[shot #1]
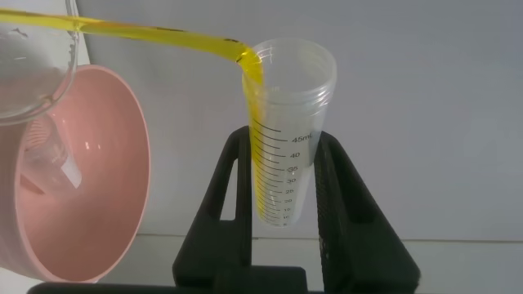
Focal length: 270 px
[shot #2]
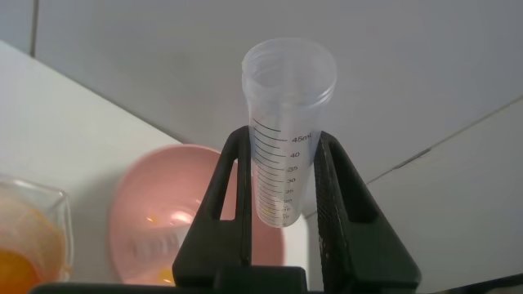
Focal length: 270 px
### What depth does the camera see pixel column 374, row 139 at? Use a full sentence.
The distance between the lens and pixel column 374, row 139 is 294 millimeters.

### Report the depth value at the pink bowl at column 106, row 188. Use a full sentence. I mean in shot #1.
In camera coordinates, the pink bowl at column 106, row 188 has a depth of 240 millimeters.

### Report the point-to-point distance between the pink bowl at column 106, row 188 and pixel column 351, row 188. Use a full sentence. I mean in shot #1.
The estimated distance from pixel column 351, row 188 to the pink bowl at column 106, row 188 is 228 millimeters.

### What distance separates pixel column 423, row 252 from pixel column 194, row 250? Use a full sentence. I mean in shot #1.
The straight-line distance between pixel column 423, row 252 and pixel column 194, row 250 is 433 millimeters.

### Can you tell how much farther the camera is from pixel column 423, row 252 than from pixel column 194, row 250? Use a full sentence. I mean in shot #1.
The depth gap between pixel column 194, row 250 and the farther pixel column 423, row 252 is 321 millimeters.

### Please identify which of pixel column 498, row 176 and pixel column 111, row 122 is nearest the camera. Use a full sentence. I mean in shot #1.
Depth-wise, of pixel column 498, row 176 and pixel column 111, row 122, the nearer is pixel column 111, row 122.

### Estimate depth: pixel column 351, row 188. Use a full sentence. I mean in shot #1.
Looking through the camera, pixel column 351, row 188 is about 90 millimeters away.

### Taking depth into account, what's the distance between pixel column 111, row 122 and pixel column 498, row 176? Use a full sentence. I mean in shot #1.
The estimated distance from pixel column 498, row 176 to pixel column 111, row 122 is 463 millimeters.

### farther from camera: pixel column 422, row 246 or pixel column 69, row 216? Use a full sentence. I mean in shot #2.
Between pixel column 422, row 246 and pixel column 69, row 216, the one lying at greater depth is pixel column 422, row 246.

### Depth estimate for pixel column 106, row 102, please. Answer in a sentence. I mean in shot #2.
The distance between the camera and pixel column 106, row 102 comes out to 288 millimeters.

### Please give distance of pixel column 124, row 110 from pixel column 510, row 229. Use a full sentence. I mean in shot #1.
The distance of pixel column 124, row 110 from pixel column 510, row 229 is about 532 millimeters.

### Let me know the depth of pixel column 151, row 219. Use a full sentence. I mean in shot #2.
Relative to the camera, pixel column 151, row 219 sits at a depth of 233 millimeters.

